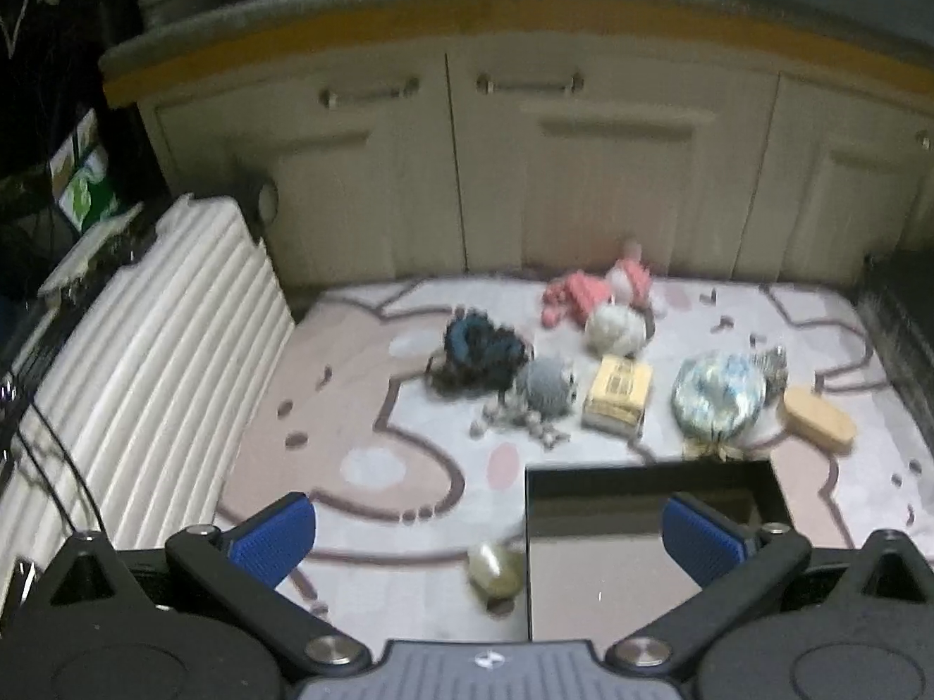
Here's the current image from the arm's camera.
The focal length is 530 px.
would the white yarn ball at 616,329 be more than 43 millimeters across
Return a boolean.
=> True
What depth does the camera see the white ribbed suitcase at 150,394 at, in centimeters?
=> ~36.1 centimeters
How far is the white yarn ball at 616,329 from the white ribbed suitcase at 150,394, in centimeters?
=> ~43.5 centimeters
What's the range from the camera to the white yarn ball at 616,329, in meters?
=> ~0.519 meters
